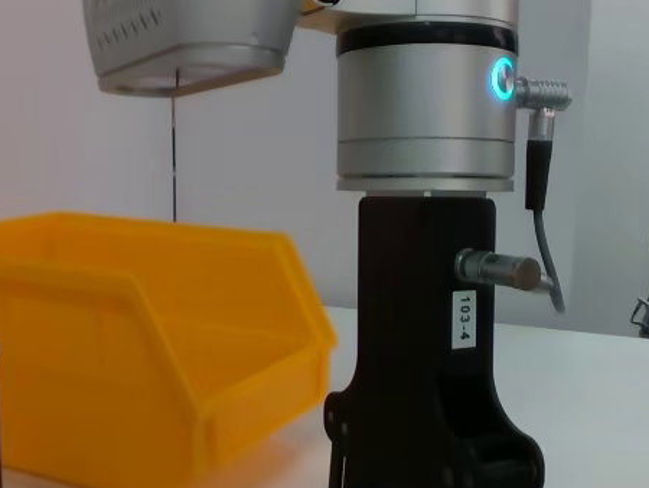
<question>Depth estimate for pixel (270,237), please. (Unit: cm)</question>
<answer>~51.7 cm</answer>
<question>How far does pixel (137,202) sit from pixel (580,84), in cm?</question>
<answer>~42.2 cm</answer>
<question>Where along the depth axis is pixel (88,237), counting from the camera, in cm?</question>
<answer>~57.5 cm</answer>
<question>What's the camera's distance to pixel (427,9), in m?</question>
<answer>~0.220 m</answer>
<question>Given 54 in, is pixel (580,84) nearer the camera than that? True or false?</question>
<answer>true</answer>
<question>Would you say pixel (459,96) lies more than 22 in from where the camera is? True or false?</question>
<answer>false</answer>
